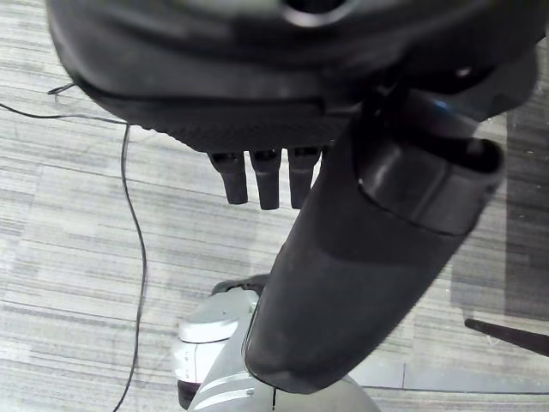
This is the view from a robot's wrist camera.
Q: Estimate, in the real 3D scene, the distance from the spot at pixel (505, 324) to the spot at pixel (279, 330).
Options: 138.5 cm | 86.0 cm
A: 86.0 cm
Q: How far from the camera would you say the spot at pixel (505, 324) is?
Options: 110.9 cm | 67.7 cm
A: 67.7 cm
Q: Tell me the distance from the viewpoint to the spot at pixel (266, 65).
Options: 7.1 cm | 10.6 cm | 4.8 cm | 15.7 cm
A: 4.8 cm
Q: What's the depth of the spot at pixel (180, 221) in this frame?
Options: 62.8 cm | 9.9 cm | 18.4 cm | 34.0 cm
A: 62.8 cm
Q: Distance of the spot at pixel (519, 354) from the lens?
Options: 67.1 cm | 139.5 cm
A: 67.1 cm
